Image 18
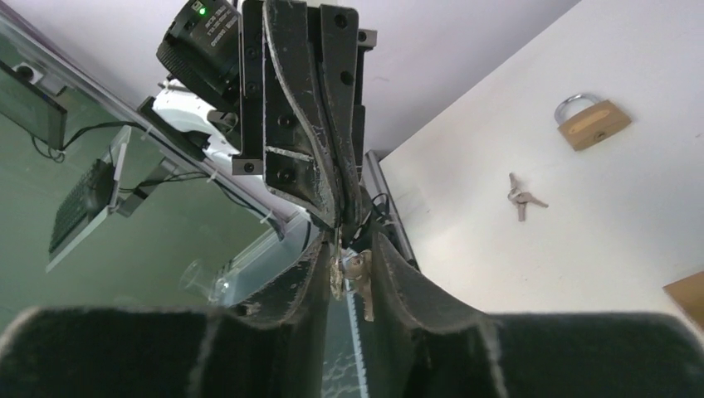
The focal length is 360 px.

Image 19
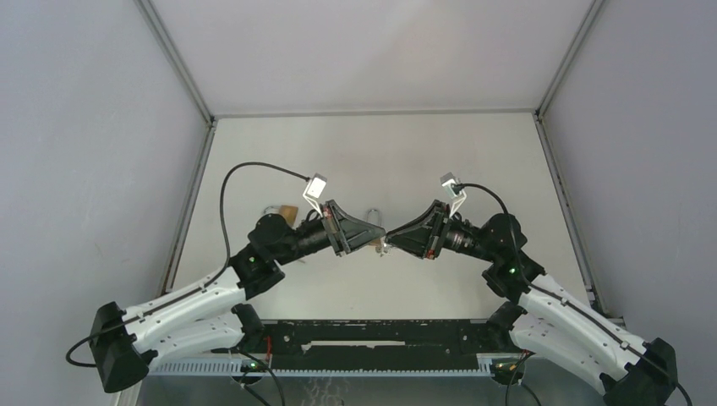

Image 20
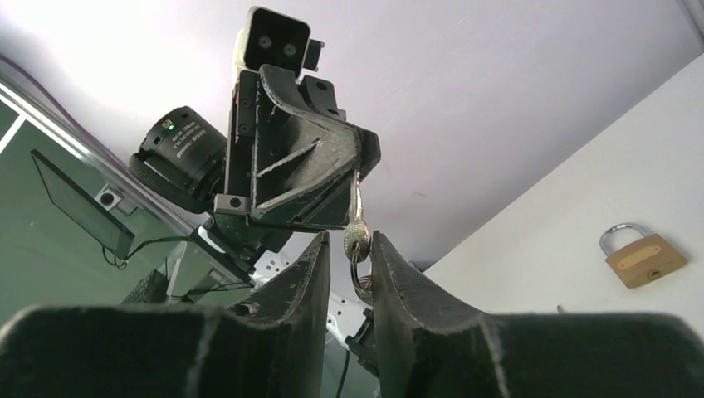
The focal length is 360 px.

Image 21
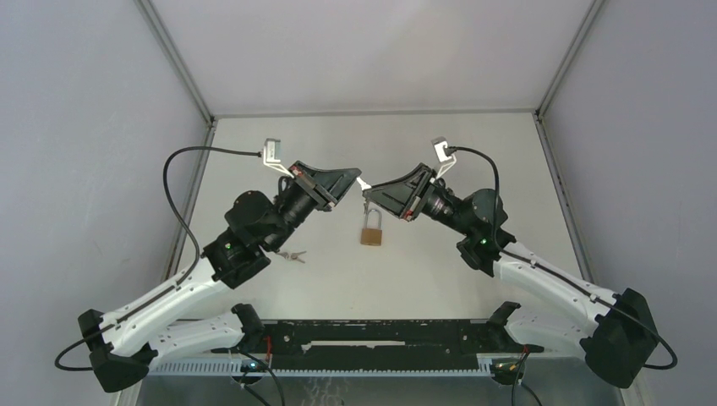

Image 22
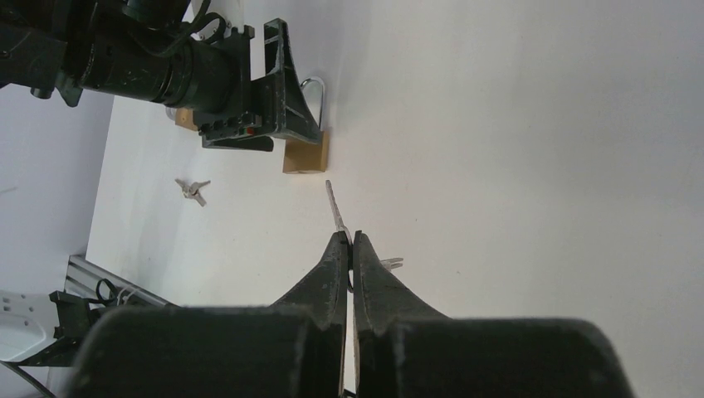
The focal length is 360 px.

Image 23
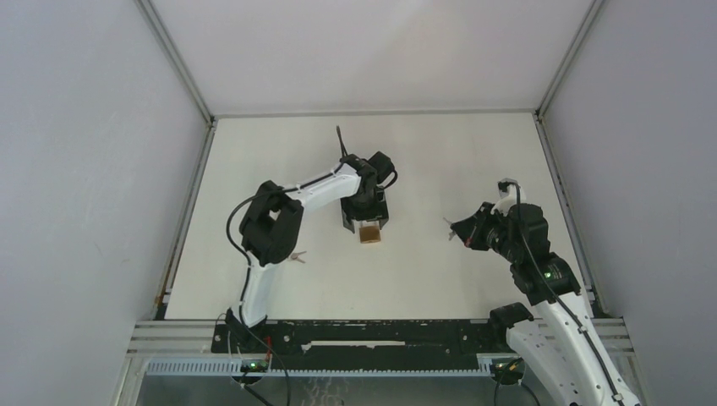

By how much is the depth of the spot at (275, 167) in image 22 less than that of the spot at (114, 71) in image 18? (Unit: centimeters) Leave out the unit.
23.7

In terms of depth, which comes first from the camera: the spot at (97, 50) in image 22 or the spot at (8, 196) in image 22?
spot at (97, 50) in image 22

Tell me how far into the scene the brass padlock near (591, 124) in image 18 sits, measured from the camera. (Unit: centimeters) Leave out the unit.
45.0

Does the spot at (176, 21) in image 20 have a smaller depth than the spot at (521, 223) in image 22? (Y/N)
N

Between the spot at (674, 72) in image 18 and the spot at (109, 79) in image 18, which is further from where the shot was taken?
spot at (109, 79) in image 18

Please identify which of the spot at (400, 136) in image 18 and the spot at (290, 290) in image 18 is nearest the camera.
spot at (290, 290) in image 18

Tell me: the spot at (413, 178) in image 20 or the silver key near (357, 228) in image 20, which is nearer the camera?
silver key near (357, 228) in image 20

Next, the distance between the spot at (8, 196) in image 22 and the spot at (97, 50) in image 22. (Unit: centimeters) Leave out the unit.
63.8

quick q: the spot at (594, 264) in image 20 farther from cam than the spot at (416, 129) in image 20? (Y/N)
N

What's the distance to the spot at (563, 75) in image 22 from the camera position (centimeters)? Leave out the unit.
28.0

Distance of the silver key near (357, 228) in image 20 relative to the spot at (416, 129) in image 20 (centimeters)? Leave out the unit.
62.4

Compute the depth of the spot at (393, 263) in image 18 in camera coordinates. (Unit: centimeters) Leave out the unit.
10.6

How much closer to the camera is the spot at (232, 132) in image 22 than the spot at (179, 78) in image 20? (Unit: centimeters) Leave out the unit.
36.8

